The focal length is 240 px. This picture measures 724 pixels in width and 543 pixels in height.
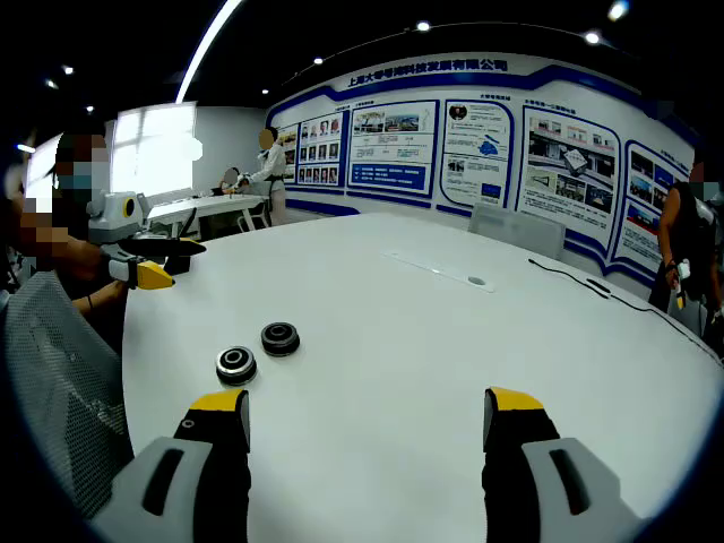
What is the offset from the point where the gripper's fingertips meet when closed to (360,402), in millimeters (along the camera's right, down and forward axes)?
(-10, 47, 70)

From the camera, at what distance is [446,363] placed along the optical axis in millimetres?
246

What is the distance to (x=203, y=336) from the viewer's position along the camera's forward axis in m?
0.246

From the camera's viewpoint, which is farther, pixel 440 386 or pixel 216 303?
pixel 216 303

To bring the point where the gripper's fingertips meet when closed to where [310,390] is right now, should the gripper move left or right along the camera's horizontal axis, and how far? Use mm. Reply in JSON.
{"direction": "left", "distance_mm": 56}

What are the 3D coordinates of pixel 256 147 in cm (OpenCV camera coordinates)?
(-201.8, -243.4, 356.0)

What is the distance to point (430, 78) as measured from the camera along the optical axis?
1.688 metres

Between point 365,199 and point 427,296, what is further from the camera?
point 365,199

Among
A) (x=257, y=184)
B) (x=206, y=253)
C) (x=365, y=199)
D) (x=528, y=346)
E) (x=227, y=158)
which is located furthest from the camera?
(x=227, y=158)

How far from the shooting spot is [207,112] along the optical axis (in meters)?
2.623

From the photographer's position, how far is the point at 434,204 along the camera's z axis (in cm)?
218.2

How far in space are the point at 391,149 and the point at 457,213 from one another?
0.977 m

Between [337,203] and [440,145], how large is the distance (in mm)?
1534

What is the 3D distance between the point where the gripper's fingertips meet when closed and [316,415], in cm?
8.7

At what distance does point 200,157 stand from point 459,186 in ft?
12.787

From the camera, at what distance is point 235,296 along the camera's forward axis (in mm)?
346

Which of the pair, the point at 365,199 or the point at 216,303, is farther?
the point at 365,199

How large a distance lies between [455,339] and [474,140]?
83.26 inches

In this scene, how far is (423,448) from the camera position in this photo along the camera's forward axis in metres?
0.151

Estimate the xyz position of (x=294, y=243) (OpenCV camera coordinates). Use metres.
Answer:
(-0.196, -0.100, 0.628)

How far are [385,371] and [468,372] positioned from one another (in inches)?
3.66

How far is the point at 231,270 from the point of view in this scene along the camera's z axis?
436 millimetres

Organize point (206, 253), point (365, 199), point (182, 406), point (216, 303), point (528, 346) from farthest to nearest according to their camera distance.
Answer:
point (365, 199), point (206, 253), point (216, 303), point (528, 346), point (182, 406)

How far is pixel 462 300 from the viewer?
392 millimetres

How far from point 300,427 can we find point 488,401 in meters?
0.145

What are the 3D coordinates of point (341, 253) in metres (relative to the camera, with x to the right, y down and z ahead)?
(-0.061, -0.064, 0.573)

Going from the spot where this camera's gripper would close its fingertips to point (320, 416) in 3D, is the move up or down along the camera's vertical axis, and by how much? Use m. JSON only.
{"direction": "down", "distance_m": 0.053}
